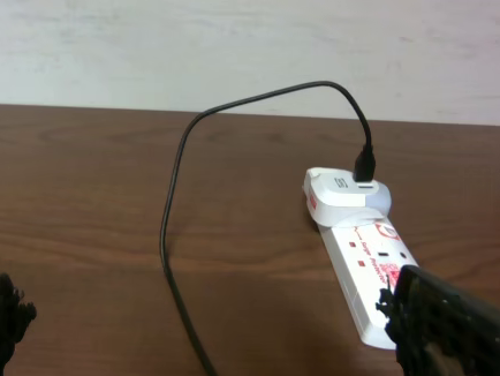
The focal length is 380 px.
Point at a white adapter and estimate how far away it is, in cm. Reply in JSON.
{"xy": [347, 203], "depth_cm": 32.8}
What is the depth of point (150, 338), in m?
0.266
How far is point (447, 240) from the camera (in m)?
0.366
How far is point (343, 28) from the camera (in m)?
0.556
